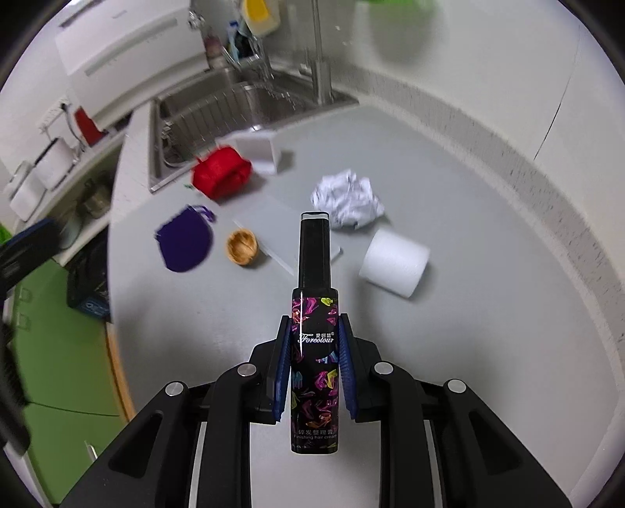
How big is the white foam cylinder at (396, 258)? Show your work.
True size ≈ 4.4 cm
Opposite edges: (382, 288), (407, 237)
Size in pixels = √((407 - 382)² + (288 - 237)²) = 57 px
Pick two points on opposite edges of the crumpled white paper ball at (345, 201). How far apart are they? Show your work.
True size ≈ 5.4 cm
Opposite edges: (331, 175), (359, 227)
Size in pixels = √((359 - 331)² + (227 - 175)²) = 59 px
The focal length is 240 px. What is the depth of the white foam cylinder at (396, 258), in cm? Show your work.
Distance from the camera = focal length · true size / size in pixels = 240 · 4.4 / 57 = 18.5 cm
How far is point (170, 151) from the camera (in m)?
0.377
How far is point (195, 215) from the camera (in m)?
0.247
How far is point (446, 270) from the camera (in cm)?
20.4
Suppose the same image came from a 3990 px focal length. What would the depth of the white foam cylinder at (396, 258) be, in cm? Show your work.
Distance from the camera = focal length · true size / size in pixels = 3990 · 4.4 / 57 = 308.0 cm
